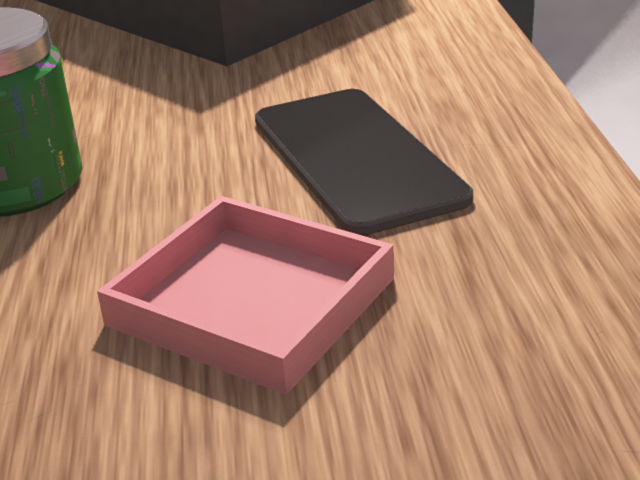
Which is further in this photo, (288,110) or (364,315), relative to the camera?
(288,110)

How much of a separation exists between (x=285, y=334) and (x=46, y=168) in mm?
188

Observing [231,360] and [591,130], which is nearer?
[231,360]

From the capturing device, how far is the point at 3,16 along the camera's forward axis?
0.570 metres

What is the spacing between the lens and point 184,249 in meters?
0.519

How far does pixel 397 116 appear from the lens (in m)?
0.657

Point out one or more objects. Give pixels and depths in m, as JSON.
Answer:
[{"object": "phone", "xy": [362, 162], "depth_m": 0.591}]

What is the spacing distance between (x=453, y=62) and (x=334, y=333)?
1.061ft

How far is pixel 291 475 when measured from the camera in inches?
15.67

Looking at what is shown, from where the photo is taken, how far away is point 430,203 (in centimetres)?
54.8

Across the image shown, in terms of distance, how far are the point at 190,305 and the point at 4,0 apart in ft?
1.666

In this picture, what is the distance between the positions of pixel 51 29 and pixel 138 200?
0.985 ft

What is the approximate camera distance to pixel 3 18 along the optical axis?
0.568m

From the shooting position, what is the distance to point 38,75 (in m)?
0.546

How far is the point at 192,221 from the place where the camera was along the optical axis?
20.57 inches

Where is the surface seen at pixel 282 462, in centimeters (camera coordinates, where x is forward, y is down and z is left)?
(40.4, 8.8, 1.5)

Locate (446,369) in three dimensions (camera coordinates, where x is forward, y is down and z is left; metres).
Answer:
(0.446, 0.057, -0.055)

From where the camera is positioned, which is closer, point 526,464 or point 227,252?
point 526,464
